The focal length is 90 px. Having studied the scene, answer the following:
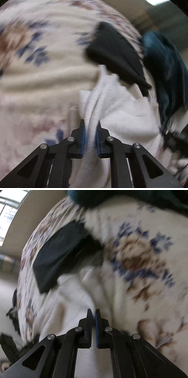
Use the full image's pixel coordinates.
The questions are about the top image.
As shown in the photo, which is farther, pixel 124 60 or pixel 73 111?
pixel 124 60

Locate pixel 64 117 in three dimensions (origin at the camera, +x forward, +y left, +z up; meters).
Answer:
(0.145, 0.052, -0.041)

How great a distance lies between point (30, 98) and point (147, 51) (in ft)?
2.02

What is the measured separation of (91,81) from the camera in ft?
0.65

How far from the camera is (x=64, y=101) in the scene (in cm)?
14.9

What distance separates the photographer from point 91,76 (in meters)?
0.20

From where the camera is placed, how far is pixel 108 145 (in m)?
0.07

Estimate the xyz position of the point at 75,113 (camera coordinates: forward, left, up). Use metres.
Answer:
(0.158, 0.034, -0.036)

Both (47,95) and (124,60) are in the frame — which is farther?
(124,60)

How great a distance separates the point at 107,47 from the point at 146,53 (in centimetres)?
38.1

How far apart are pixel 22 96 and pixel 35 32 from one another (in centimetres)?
15.4

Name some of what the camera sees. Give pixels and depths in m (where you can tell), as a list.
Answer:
- folded black garment [114,57]: 0.232 m
- small white knitted garment [124,114]
- floral blanket [33,80]: 0.122 m

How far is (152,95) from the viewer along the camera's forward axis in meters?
0.46

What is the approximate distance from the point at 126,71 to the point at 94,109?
0.17 m

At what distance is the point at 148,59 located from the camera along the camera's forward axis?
1.477 ft

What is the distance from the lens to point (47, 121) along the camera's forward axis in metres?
0.12

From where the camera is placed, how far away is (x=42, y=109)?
0.12m

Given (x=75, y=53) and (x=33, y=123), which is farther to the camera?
(x=75, y=53)
